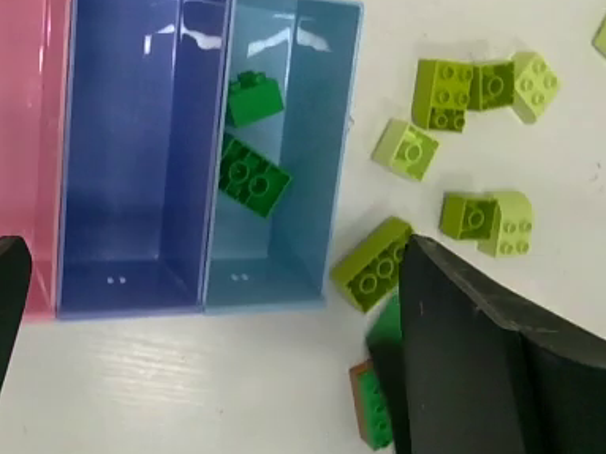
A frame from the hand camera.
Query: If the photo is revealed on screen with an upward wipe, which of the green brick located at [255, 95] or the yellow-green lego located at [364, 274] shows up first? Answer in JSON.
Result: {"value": "the yellow-green lego"}
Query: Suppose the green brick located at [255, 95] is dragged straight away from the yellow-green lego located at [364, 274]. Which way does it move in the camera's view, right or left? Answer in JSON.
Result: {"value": "left"}
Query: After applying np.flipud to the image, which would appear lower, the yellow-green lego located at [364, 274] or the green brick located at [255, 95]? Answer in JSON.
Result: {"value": "the green brick"}
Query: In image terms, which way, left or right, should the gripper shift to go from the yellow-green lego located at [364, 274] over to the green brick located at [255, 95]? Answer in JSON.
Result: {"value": "left"}
